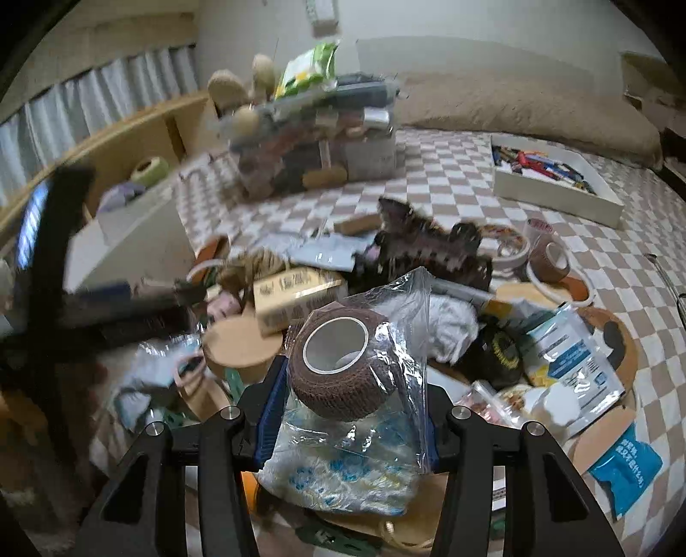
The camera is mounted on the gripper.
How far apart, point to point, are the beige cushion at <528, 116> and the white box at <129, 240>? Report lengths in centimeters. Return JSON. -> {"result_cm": 107.2}
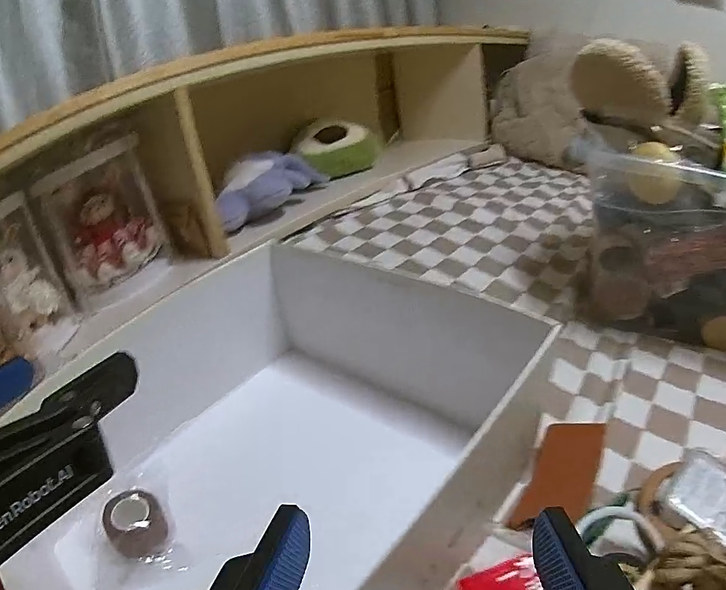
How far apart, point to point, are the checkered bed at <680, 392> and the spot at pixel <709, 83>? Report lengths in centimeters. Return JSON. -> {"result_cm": 30.3}
